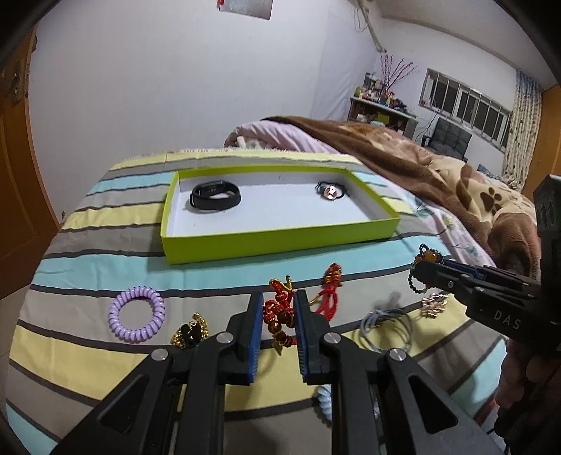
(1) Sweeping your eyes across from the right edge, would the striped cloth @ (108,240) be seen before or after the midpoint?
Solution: after
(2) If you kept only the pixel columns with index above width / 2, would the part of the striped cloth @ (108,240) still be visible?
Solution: no
